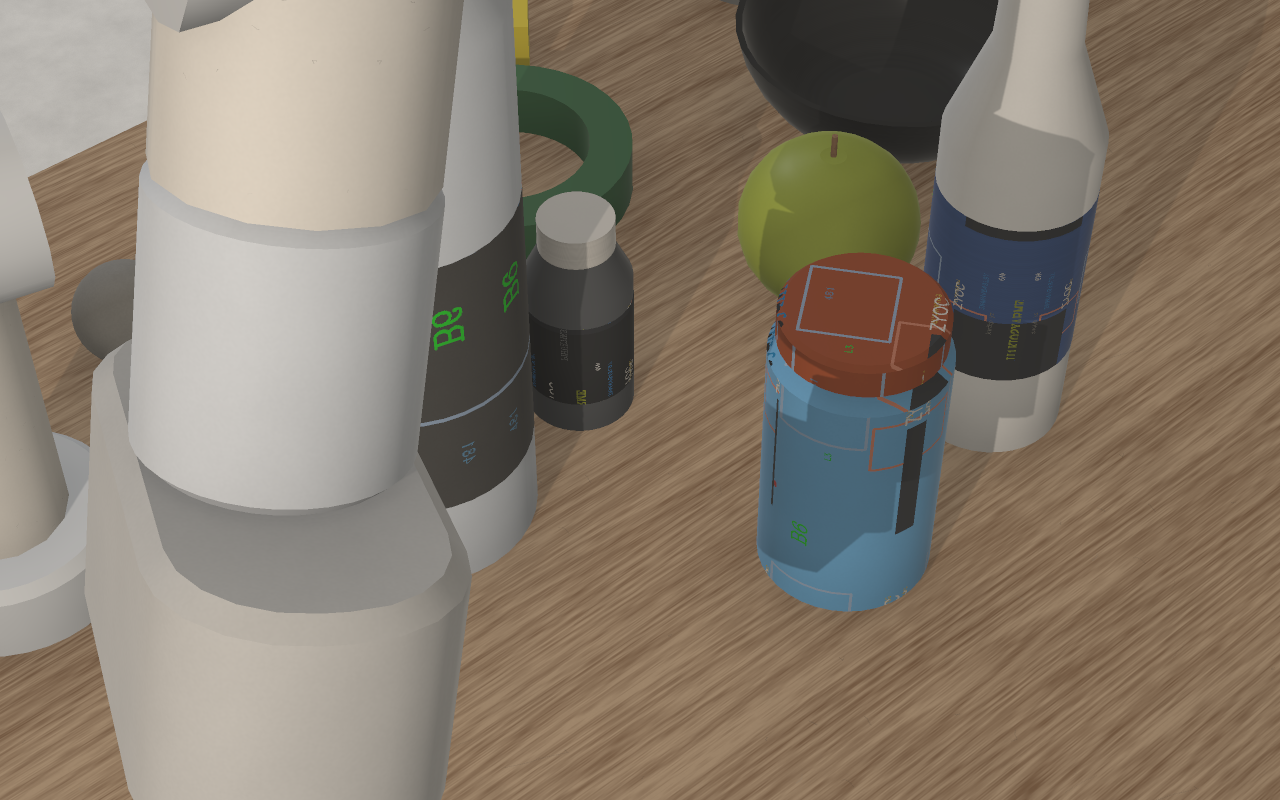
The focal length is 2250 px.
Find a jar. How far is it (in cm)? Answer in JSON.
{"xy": [854, 430], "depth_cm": 75.7}
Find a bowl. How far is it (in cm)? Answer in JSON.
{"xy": [864, 64], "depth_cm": 105.8}
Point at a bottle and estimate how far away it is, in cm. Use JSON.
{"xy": [580, 314], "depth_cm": 85.2}
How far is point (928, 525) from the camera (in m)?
0.815
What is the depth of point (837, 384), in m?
0.747
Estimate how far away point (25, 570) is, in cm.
80.1
